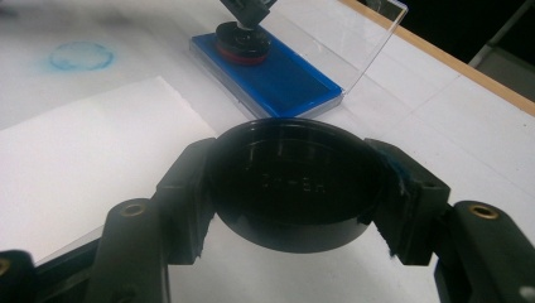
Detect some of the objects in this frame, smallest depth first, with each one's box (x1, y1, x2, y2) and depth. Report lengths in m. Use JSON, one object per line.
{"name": "white paper sheet", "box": [0, 77, 215, 260], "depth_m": 0.170}
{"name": "blue ink pad", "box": [49, 42, 114, 71], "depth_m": 0.241}
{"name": "blue ink pad", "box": [191, 33, 343, 117], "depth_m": 0.247}

